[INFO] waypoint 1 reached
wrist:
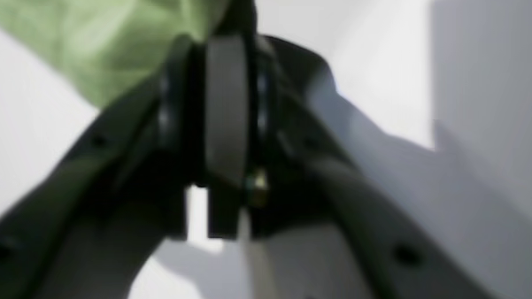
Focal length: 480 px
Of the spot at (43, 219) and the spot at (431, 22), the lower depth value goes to the spot at (43, 219).
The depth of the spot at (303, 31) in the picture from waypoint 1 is 4.5 in.
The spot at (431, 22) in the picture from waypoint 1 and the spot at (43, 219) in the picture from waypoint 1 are 3.2 in apart.
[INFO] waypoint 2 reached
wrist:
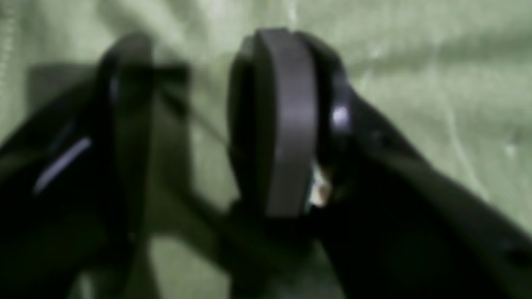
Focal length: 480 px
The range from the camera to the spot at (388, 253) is 3.2 in.
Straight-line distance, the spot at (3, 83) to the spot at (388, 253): 4.1 in.
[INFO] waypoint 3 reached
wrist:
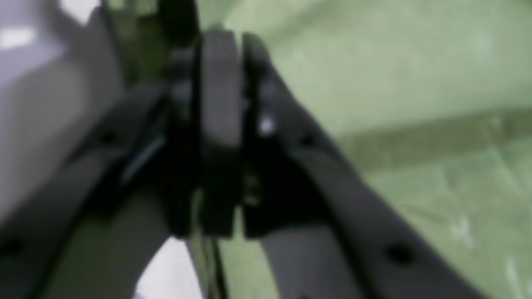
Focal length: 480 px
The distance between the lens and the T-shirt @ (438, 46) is 6.9 in.
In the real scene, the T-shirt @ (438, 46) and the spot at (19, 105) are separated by 5.9 in, point to point.
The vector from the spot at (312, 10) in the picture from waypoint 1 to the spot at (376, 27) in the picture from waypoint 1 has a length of 0.6 in.
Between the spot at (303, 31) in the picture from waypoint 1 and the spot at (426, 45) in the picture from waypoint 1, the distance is 1.1 in.
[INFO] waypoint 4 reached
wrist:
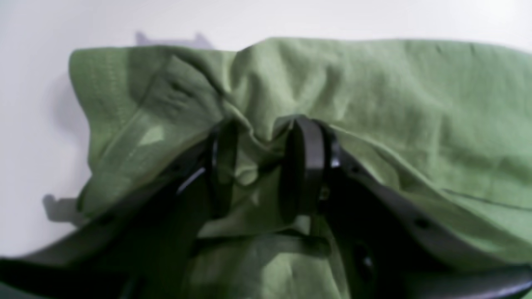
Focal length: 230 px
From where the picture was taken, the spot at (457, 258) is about 2.0 in away.
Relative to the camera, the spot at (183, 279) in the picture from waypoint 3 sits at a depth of 7.4 in.
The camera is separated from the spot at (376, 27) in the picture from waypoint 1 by 4.2 in.
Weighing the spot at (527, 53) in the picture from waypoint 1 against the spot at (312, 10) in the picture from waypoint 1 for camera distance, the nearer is the spot at (527, 53) in the picture from waypoint 1.
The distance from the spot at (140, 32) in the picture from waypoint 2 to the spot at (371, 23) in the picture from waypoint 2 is 2.5 in.
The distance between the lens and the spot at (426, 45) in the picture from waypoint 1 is 4.0 in.
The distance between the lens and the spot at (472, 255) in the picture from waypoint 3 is 7.3 in.
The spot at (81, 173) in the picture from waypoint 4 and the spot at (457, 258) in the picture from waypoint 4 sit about 5.7 in from each other.
